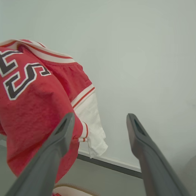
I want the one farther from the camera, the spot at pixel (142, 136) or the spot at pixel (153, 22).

The spot at pixel (153, 22).

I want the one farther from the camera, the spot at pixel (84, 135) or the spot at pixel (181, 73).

The spot at pixel (181, 73).

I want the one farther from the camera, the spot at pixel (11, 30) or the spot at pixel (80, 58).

The spot at pixel (11, 30).

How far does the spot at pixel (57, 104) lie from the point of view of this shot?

16.4 cm.

